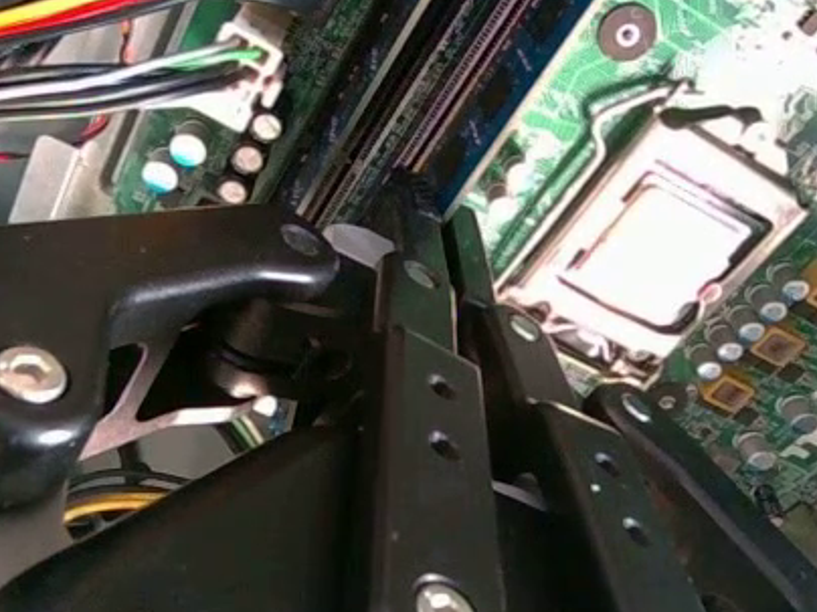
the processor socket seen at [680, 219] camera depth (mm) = 182
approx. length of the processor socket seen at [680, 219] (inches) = 2.6
